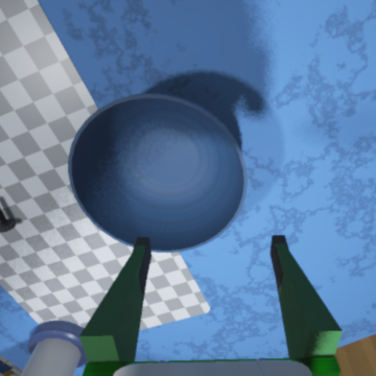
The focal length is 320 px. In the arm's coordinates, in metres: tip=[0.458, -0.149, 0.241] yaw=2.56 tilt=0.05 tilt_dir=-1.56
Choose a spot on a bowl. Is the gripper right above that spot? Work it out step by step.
Bowl: at (158, 172)
Going straight down, the gripper lands at: (214, 142)
Error right in the image: about -0.060 m
Error up in the image: about -0.038 m
Image right, in the arm's axes = (cos(yaw), sin(yaw)) = (cos(2.56), sin(2.56)) = (-0.836, 0.549)
Image up, in the arm's axes = (-sin(yaw), cos(yaw)) = (-0.549, -0.836)
Move = error right * image right + error up * image up = -0.060 * (-0.836, 0.549) + (-0.038) * (-0.549, -0.836) = (0.071, -0.001) m
Target = tip + move = (0.458, -0.149) + (0.071, -0.001) = (0.529, -0.150) m
Length of the move = sqrt(0.071^2 + (-0.001)^2) = 0.071 m
Lined up (within 0.02 m)? 0.071 >= 0.02, so no
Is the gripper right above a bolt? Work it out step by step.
Bolt: at (3, 219)
Going straight down, the gripper lands at: (214, 142)
Error right in the image: about -0.239 m
Error up in the image: about -0.095 m
Image right, in the arm's axes = (cos(yaw), sin(yaw)) = (cos(2.56), sin(2.56)) = (-0.836, 0.549)
Image up, in the arm's axes = (-sin(yaw), cos(yaw)) = (-0.549, -0.836)
Move = error right * image right + error up * image up = -0.239 * (-0.836, 0.549) + (-0.095) * (-0.549, -0.836) = (0.252, -0.052) m
Target = tip + move = (0.458, -0.149) + (0.252, -0.052) = (0.710, -0.201) m
Length of the move = sqrt(0.252^2 + (-0.052)^2) = 0.257 m
Lined up (within 0.02 m)? 0.257 >= 0.02, so no
